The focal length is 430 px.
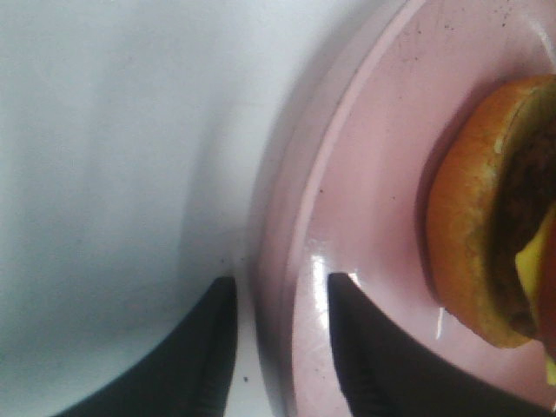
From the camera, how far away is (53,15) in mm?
92

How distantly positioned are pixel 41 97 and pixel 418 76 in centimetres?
11.1

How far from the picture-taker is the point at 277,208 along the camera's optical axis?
12.8 cm

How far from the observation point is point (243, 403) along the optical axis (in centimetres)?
13.9

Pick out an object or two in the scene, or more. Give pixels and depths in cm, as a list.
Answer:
- smooth round pink plate (365, 192): 14.2 cm

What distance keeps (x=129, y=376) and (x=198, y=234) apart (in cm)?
5.1

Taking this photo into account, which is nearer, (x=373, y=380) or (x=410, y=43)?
(x=373, y=380)

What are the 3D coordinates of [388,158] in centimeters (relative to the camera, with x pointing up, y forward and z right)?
(1.1, 14.5, 3.7)

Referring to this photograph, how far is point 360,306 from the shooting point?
0.098 metres

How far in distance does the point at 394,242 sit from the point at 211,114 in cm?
8.0

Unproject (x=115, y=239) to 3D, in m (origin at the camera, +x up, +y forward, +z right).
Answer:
(-0.012, 0.107, -0.040)

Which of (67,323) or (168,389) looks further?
(67,323)

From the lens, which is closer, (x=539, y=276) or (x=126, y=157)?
(x=126, y=157)

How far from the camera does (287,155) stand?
5.11 inches

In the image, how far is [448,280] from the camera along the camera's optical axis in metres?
0.154

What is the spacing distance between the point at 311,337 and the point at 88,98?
0.317 ft

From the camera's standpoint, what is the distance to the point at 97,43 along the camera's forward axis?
0.319 feet

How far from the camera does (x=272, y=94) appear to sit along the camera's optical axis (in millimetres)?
125
